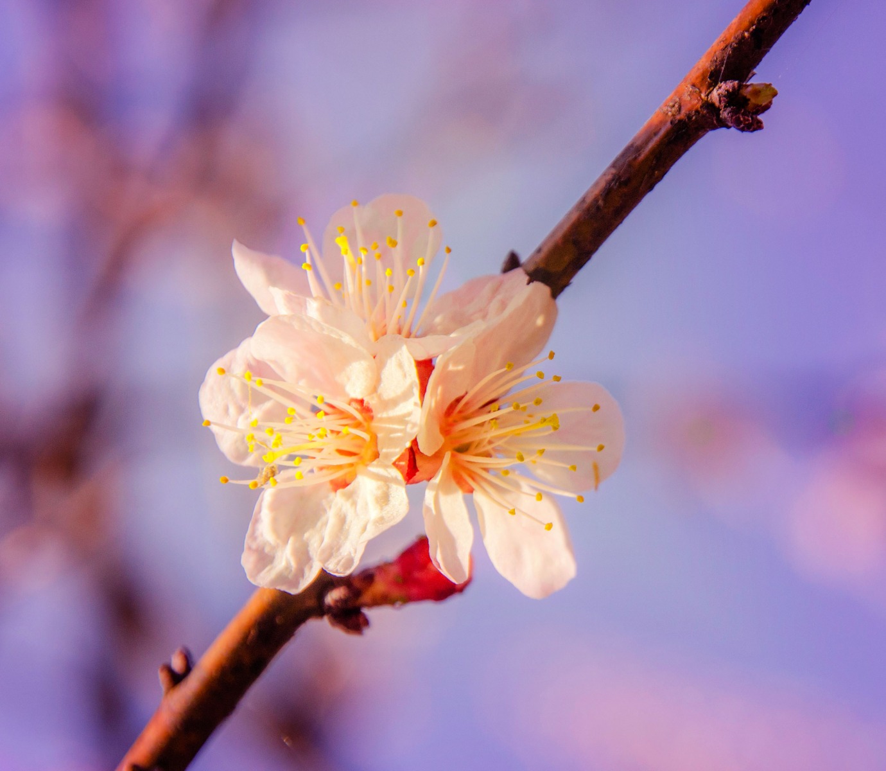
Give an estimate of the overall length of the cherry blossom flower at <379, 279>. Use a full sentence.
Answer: In the real world, the longest dimension of the cherry blossom flower at <379, 279> is about 0.027 metres.
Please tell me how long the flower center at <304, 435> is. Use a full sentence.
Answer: Tip to tip, the flower center at <304, 435> measures about 0.014 metres.
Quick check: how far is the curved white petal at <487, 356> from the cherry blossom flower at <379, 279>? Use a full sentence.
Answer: As the crow flies, the curved white petal at <487, 356> to the cherry blossom flower at <379, 279> is 0.014 metres.
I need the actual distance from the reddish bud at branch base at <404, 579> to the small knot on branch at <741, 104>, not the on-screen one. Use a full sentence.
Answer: From the reddish bud at branch base at <404, 579> to the small knot on branch at <741, 104> it is 0.045 metres.
